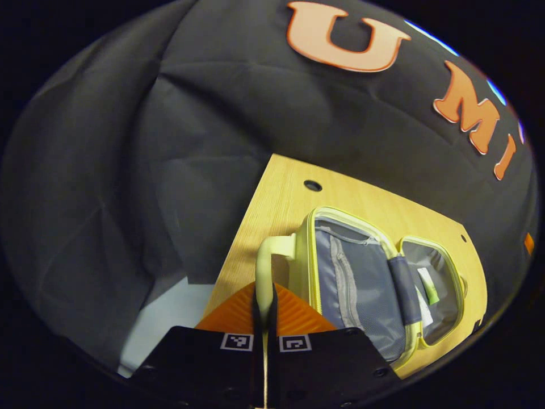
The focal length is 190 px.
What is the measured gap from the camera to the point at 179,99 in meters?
0.42

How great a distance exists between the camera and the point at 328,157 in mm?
589

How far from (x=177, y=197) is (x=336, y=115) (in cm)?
63.4

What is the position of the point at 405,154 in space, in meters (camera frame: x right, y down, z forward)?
(0.454, -0.194, 0.476)

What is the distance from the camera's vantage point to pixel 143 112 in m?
0.37

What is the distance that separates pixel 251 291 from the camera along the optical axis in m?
0.12

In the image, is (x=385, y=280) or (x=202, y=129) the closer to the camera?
(x=385, y=280)

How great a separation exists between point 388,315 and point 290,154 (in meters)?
0.59

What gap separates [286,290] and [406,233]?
548mm

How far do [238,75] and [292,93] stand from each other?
0.17 m

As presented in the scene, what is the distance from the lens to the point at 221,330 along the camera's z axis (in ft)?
0.23

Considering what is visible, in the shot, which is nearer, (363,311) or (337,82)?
(363,311)

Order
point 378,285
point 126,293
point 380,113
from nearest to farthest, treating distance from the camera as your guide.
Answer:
point 378,285
point 380,113
point 126,293

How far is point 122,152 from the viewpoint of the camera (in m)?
0.36

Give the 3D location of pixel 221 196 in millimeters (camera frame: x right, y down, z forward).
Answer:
(-195, -37, 680)

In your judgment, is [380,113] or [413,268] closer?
[413,268]

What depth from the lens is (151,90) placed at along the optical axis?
34.7cm

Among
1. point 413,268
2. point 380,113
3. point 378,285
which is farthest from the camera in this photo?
point 380,113

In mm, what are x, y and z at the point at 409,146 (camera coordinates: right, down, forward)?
(455, -221, 446)

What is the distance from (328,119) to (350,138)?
10.0 centimetres

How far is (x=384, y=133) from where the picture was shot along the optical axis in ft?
1.48

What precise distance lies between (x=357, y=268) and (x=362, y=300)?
0.209ft

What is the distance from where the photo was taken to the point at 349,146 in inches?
20.89
